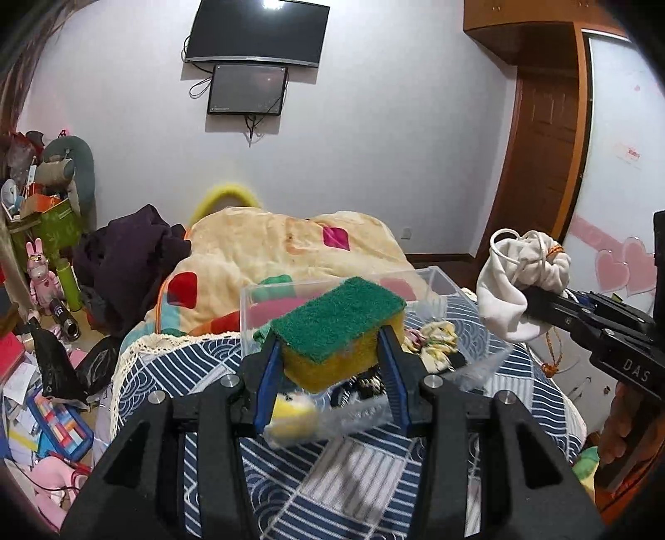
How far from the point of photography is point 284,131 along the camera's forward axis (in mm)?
1270

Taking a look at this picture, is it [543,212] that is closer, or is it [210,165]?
[210,165]

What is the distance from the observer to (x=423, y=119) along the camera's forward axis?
1463mm

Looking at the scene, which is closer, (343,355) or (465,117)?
(343,355)

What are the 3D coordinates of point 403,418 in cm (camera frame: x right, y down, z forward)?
(2.2, 4.6, 6.6)

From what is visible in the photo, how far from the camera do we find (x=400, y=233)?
1898 mm

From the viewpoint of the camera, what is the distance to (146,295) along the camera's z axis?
1.613 feet

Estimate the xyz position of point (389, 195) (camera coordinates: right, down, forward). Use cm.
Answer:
(39.4, -50.7, 169.8)

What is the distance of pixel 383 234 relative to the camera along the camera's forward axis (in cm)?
87.4

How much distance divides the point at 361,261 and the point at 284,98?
1081 mm

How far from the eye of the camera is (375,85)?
1.260m

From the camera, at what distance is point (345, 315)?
4.64 inches

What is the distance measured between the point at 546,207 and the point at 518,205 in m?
0.294

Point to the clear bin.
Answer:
(437, 281)

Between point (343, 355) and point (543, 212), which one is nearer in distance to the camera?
point (343, 355)

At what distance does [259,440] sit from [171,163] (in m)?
1.463

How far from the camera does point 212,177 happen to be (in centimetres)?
126.6

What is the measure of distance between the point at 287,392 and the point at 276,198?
1.402m

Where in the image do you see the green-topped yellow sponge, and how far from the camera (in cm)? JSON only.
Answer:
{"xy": [339, 324], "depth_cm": 11.3}
